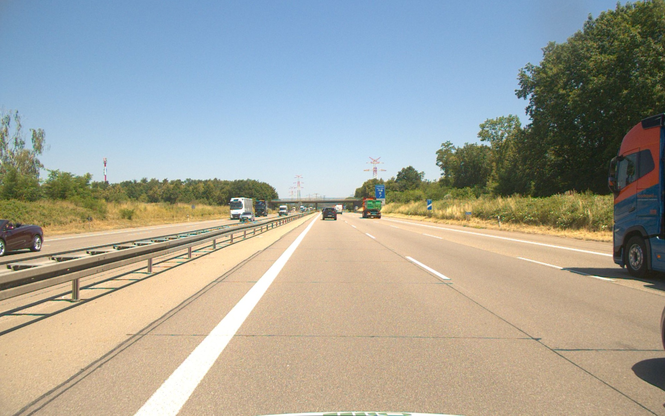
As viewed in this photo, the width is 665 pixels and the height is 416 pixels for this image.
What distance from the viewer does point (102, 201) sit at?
2736 inches

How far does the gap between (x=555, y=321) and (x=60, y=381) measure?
239 inches

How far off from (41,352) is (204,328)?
6.10ft

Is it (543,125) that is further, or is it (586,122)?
(543,125)

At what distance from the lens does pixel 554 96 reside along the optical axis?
208ft

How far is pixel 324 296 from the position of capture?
9828 mm

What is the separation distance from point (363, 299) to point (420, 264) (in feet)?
20.6

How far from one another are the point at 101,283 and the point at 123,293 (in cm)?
167

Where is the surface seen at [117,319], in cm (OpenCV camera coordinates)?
(-306, 151, 775)

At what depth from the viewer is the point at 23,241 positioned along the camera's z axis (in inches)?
905

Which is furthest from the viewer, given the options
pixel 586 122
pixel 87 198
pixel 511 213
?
pixel 87 198

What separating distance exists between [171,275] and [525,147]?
61.3m

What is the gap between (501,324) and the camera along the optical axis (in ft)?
24.5

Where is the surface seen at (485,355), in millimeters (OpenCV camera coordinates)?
(1566, 1518, 5927)

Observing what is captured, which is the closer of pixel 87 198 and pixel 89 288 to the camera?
pixel 89 288

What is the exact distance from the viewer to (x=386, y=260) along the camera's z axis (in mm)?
16854

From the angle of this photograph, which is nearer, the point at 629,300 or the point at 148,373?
the point at 148,373

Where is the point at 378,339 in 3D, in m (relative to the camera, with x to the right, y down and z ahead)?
(0.47, 1.51, 6.56)

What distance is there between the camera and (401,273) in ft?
44.0

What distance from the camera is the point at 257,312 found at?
8.23 m

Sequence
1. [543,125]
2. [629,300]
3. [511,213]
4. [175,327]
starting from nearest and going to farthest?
[175,327] < [629,300] < [511,213] < [543,125]

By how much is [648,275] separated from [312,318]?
32.0ft

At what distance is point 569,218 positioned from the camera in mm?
36326
